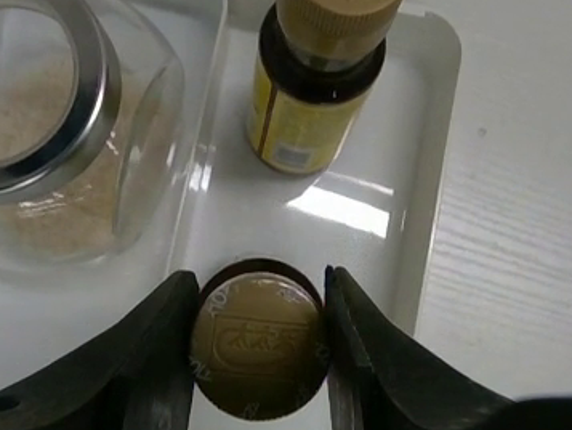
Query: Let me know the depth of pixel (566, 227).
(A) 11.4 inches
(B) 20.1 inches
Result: A
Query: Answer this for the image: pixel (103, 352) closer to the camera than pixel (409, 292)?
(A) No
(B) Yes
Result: B
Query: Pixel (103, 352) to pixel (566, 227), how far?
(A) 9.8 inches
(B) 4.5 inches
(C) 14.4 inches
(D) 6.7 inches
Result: A
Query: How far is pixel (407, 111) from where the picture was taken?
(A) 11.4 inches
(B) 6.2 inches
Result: A
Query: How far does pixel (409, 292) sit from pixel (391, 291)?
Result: 0.4 inches
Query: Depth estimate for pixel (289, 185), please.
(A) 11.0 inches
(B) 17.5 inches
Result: A
